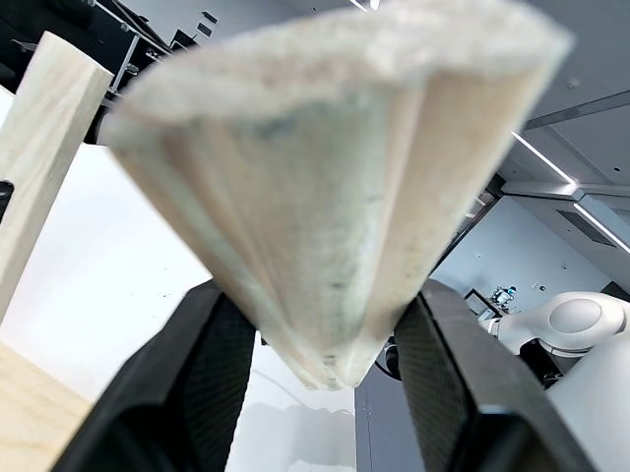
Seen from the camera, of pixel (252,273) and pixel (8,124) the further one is pixel (8,124).
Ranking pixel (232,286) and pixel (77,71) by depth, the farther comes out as pixel (77,71).
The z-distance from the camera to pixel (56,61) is 17 centimetres.
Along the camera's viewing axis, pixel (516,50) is 4 centimetres out.
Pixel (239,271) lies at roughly 6 centimetres from the camera.
